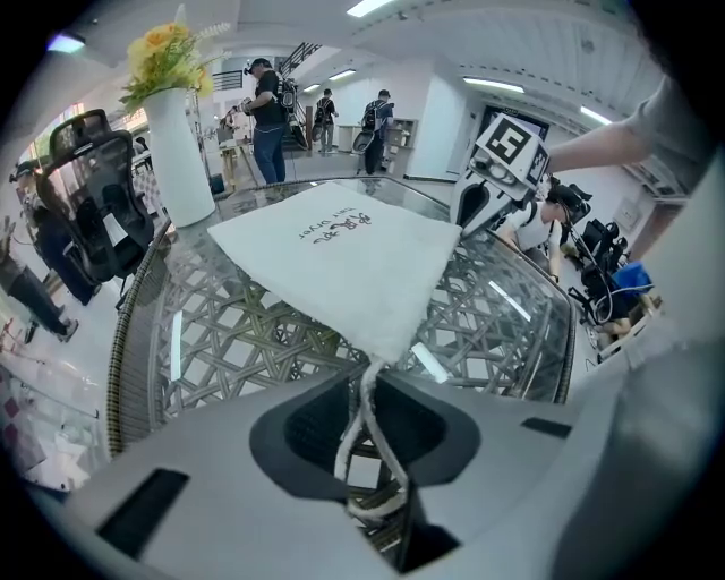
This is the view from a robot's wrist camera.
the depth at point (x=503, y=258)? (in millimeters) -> Close to 262 millimeters.
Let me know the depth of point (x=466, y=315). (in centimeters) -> Its depth is about 17 centimeters.
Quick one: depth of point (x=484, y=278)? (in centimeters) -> Approximately 22 centimeters.
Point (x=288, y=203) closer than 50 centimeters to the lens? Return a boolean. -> True
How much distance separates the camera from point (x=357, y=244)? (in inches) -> Point (x=357, y=244) sits about 7 inches away.
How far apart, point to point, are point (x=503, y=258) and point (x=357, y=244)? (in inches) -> Looks like 11 inches.
